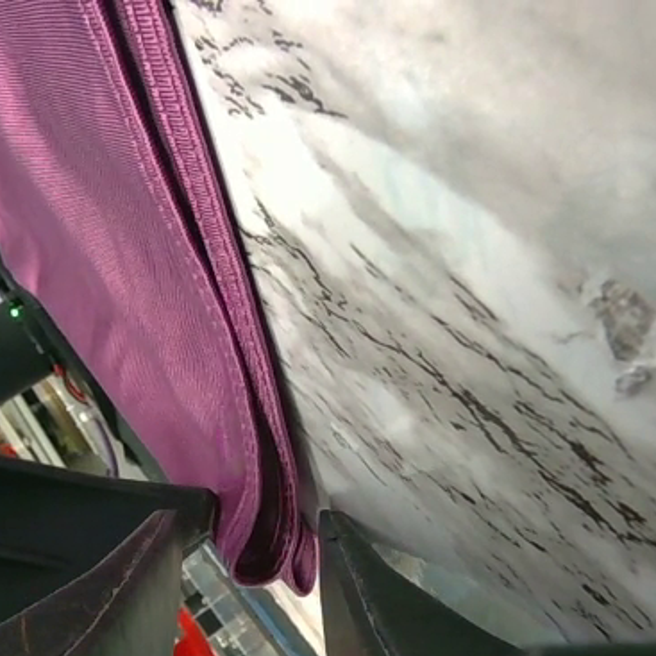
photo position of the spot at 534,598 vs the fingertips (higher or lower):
Lower.
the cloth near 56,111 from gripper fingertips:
91 millimeters.
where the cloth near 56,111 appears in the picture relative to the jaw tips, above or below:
Above.
